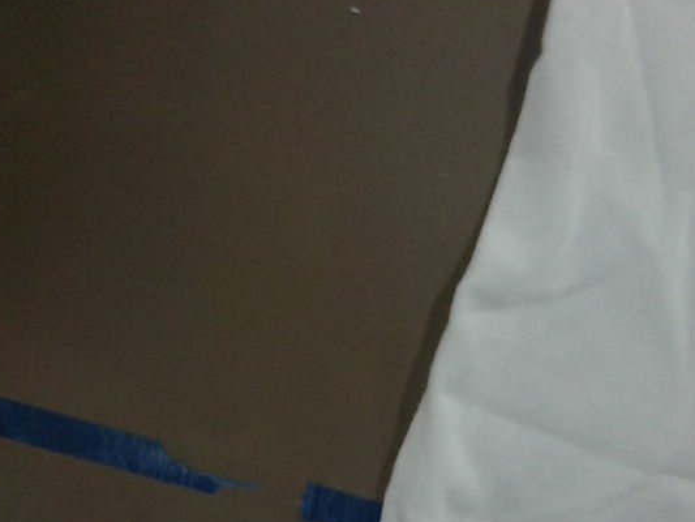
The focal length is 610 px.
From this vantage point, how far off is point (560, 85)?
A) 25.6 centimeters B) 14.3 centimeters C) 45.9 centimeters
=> B) 14.3 centimeters
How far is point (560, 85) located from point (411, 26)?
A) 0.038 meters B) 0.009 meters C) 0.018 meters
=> A) 0.038 meters
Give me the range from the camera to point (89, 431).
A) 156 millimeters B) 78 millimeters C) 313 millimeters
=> A) 156 millimeters
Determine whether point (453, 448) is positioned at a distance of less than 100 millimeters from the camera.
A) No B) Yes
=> A) No
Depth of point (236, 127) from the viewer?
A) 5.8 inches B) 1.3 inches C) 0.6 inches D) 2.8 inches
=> A) 5.8 inches
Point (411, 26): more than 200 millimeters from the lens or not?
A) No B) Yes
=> A) No
